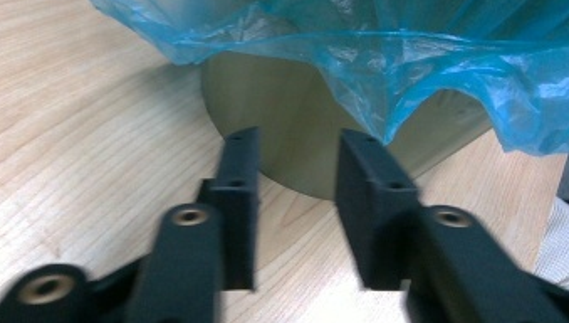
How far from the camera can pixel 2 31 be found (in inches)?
8.02

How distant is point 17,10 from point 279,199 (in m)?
0.201

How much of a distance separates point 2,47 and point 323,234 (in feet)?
0.689

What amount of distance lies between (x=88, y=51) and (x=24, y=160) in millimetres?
82

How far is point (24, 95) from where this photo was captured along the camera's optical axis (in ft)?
0.611

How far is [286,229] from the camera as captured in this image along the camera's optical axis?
191 mm

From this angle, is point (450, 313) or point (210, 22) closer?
point (450, 313)

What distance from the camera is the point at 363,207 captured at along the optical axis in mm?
86

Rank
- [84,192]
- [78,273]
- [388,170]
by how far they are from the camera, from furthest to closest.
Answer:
[84,192]
[388,170]
[78,273]

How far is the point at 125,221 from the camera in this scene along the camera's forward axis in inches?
6.63

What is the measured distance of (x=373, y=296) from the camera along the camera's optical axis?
186mm

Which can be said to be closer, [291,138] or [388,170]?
[388,170]

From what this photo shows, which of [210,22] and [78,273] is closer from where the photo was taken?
[78,273]

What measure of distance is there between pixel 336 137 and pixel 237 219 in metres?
0.093

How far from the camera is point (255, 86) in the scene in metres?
0.162

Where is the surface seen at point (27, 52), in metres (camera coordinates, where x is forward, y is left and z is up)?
(0.201, 0.149, 0.063)

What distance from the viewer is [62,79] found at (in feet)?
0.650

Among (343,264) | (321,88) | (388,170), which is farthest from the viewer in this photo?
(343,264)

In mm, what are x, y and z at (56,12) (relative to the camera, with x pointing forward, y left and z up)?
(224, 148, 96)

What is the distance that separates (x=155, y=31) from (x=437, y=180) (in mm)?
192

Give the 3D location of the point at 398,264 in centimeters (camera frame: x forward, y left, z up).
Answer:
(8.2, -2.5, -2.3)

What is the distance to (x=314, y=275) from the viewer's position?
183 millimetres

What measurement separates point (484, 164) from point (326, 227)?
0.139 m
